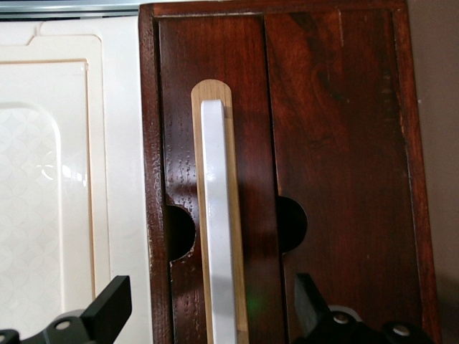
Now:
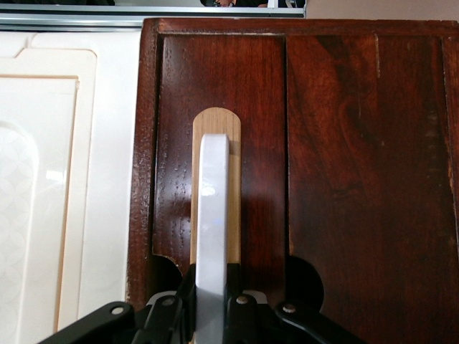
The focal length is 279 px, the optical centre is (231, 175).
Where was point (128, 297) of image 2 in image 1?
[150, 240]
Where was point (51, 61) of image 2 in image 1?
[61, 47]
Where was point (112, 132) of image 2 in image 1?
[122, 106]
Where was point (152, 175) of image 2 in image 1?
[160, 140]
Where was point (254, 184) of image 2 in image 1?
[246, 141]
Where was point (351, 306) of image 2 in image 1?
[329, 231]
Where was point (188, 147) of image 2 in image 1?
[188, 114]
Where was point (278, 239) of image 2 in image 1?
[268, 183]
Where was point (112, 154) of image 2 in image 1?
[124, 125]
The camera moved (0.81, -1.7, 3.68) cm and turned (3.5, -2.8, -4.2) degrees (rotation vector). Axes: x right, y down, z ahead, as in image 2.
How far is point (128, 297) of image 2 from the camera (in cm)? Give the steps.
Same point in image 1: (150, 240)
Lens distortion: small
With the camera's turn undone = (150, 240) rotated by (-3.5, 2.8, 4.2) degrees = (158, 252)
Disparity in y = 252 - 297 = -45 px
Pixels from centre = 252 - 175 = 77 px
Depth = (focal length × move down - pixels from centre × move ahead) / disparity = (279 × (-1.7) - 77 × 3.68) / (-45) = (-474.3 - 283.36) / (-45) = -757.66 / (-45) = 16.8 cm
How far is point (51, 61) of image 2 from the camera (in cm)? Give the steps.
Same point in image 1: (61, 47)
Lens distortion: small
With the camera's turn undone = (61, 47) rotated by (-3.5, 2.8, 4.2) degrees = (92, 59)
Disparity in x = 92 - 51 = 41 px
Pixels from centre = 92 - 231 = -139 px
Depth = (focal length × move right - pixels from centre × move ahead) / disparity = (279 × 0.81 - (-139) × 3.68) / 41 = (225.99 - (-511.52)) / 41 = 737.51 / 41 = 18.0 cm
